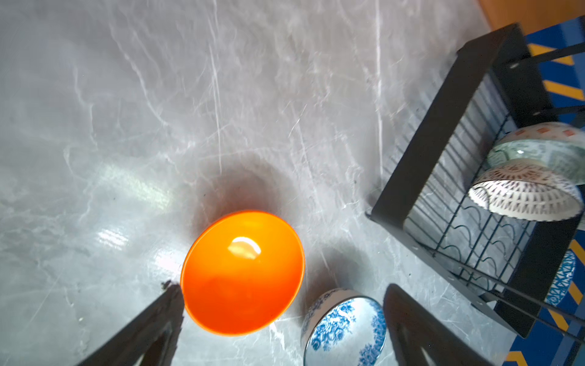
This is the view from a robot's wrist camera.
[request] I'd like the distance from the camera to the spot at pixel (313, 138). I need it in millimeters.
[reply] Approximately 252 millimeters.
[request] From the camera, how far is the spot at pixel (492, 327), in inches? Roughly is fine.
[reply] Depth: 19 inches.
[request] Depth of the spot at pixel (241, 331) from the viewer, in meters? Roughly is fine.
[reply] Roughly 0.20 meters.
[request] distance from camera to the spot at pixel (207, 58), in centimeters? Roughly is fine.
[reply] I'd estimate 20 centimeters.
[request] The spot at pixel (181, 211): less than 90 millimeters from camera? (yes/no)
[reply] no
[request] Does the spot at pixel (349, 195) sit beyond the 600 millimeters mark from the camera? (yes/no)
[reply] no
